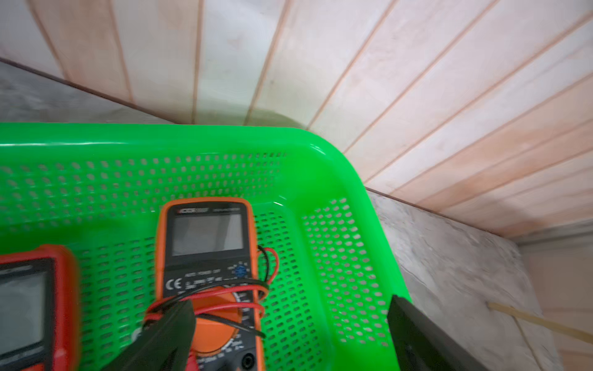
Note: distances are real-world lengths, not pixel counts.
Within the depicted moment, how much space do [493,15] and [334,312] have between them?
0.283 metres

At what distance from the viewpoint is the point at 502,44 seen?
0.178 m

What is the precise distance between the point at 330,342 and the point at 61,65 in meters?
0.393

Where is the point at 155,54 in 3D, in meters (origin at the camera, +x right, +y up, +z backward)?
(-0.130, 0.122, -0.200)

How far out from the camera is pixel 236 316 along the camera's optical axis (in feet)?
0.514

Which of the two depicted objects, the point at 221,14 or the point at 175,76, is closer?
the point at 221,14

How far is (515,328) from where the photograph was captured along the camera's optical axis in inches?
15.03

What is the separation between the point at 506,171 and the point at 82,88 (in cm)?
57.0

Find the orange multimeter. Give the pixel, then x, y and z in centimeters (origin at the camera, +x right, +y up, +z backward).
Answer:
[208,257], at (-6.8, -5.2, -17.1)

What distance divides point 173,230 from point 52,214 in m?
0.084

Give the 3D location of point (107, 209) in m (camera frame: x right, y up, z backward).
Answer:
(-0.151, -0.015, -0.170)

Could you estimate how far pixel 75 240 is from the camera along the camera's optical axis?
0.174m

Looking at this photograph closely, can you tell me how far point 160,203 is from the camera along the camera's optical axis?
0.624 feet

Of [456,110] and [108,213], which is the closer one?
[108,213]

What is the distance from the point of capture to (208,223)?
18.0 centimetres

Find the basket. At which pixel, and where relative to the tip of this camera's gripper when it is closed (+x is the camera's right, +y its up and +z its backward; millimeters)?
(192, 135), offset (-73, 88, -58)

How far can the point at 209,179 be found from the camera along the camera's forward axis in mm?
191

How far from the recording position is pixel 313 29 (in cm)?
17.6

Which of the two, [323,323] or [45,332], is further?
[323,323]
